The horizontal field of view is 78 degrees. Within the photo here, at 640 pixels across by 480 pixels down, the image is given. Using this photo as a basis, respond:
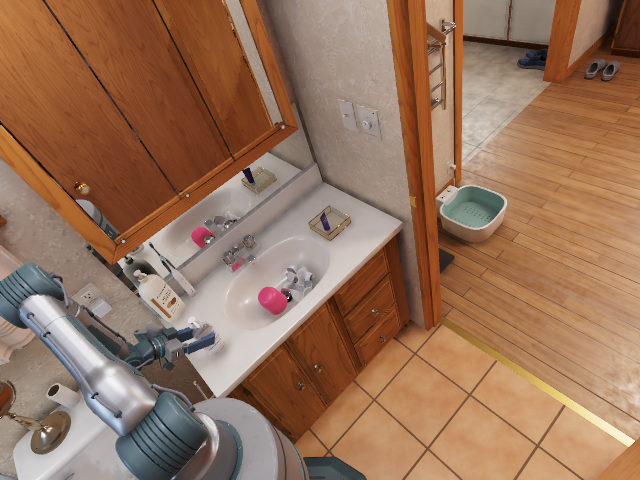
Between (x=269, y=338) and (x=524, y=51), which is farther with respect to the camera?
(x=524, y=51)

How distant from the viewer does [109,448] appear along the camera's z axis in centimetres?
140.2

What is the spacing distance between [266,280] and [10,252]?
84.8 centimetres

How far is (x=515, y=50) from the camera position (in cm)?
376.4

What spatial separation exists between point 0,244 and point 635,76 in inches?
161.27

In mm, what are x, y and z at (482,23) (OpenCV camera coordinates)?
(1581, -2106, 3816)

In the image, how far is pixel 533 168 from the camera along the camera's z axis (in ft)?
8.829

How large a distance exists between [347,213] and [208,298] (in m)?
0.654

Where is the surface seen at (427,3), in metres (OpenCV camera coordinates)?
(0.498, -1.095, 1.817)

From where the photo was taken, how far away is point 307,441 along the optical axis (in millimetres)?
1886

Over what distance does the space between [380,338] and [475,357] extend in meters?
0.498

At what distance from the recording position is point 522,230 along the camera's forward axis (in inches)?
93.60

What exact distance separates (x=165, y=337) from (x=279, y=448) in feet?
1.665

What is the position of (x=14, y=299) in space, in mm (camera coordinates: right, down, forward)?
(-589, 115, 756)

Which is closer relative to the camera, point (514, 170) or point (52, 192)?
point (52, 192)

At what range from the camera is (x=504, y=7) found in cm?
357.3

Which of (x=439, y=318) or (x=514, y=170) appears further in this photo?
(x=514, y=170)

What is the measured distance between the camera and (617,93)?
9.788 ft

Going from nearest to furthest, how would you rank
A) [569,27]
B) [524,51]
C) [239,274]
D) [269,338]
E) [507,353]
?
1. [269,338]
2. [239,274]
3. [507,353]
4. [569,27]
5. [524,51]

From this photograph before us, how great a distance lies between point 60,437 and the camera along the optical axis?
4.328 feet

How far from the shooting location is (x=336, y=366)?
1708mm

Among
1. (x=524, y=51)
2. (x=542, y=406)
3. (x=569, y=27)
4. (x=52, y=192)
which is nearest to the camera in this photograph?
(x=52, y=192)

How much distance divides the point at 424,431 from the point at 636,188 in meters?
1.950
